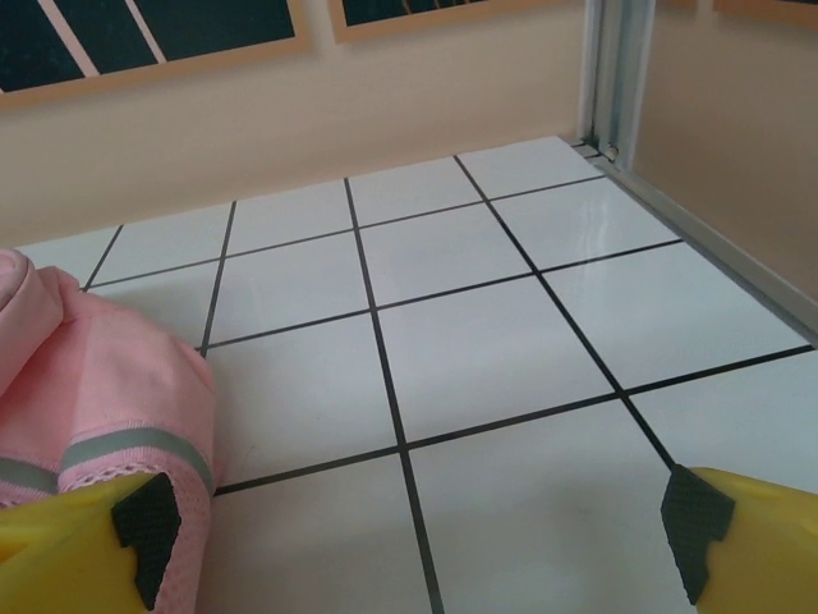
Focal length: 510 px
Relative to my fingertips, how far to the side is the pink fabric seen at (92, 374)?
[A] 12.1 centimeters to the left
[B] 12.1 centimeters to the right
A
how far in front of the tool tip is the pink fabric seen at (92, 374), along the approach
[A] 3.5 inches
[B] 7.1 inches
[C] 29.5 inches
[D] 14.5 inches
A
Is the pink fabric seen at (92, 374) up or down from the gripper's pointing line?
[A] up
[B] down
B
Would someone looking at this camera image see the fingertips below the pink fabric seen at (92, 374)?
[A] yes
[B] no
A
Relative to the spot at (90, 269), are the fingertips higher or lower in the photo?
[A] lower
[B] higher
A
